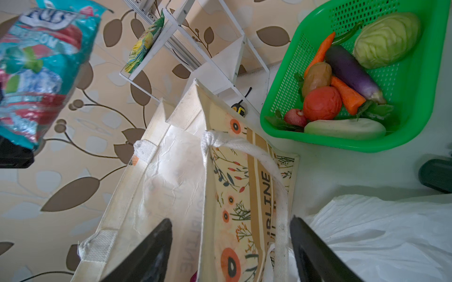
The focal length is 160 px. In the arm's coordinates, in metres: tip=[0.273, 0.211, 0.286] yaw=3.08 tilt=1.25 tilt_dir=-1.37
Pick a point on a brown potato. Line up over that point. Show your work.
Brown potato: at (316, 78)
Spot straight below the gripper: (333, 256)
Gap right in the image ≈ 0.099 m (measured in the arm's xy plane; from this camera angle, the point appears left of the landing spot)
Gap up in the image ≈ 0.311 m
Image right, in the arm's axes = (cos(yaw), sin(yaw)) = (cos(3.08), sin(3.08)) = (-0.998, 0.062)
Image up, in the arm's axes = (-sin(yaw), cos(yaw)) = (-0.062, -0.998)
Move = gap right × image right + gap up × image up = 0.099 × (-0.998, 0.062) + 0.311 × (-0.062, -0.998) = (-0.118, -0.304) m
Target = tip + move = (0.273, 0.211) + (-0.118, -0.304) = (0.155, -0.093) m
Length of the move = √((-0.118)² + (-0.304)²) = 0.326 m
Lined up to begin with (within 0.02 m)? 0.326 ≥ 0.02, so no
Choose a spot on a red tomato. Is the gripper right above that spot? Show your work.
Red tomato: at (321, 102)
Spot straight below the gripper: (333, 256)
Gap right in the image ≈ 0.085 m (measured in the arm's xy plane; from this camera angle, the point appears left of the landing spot)
Gap up in the image ≈ 0.237 m
Image right, in the arm's axes = (cos(yaw), sin(yaw)) = (cos(3.08), sin(3.08)) = (-0.998, 0.062)
Image up, in the arm's axes = (-sin(yaw), cos(yaw)) = (-0.062, -0.998)
Move = gap right × image right + gap up × image up = 0.085 × (-0.998, 0.062) + 0.237 × (-0.062, -0.998) = (-0.100, -0.231) m
Target = tip + move = (0.273, 0.211) + (-0.100, -0.231) = (0.173, -0.020) m
Length of the move = √((-0.100)² + (-0.231)²) = 0.252 m
Lined up (within 0.02 m)? 0.252 ≥ 0.02, so no
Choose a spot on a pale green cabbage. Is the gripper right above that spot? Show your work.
Pale green cabbage: at (386, 40)
Spot straight below the gripper: (333, 256)
Gap right in the image ≈ 0.215 m
Gap up in the image ≈ 0.281 m
Image right, in the arm's axes = (cos(yaw), sin(yaw)) = (cos(3.08), sin(3.08)) = (-0.998, 0.062)
Image up, in the arm's axes = (-sin(yaw), cos(yaw)) = (-0.062, -0.998)
Move = gap right × image right + gap up × image up = 0.215 × (-0.998, 0.062) + 0.281 × (-0.062, -0.998) = (-0.232, -0.267) m
Target = tip + move = (0.273, 0.211) + (-0.232, -0.267) = (0.041, -0.056) m
Length of the move = √((-0.232)² + (-0.267)²) = 0.354 m
Lined up (within 0.02 m)? 0.354 ≥ 0.02, so no
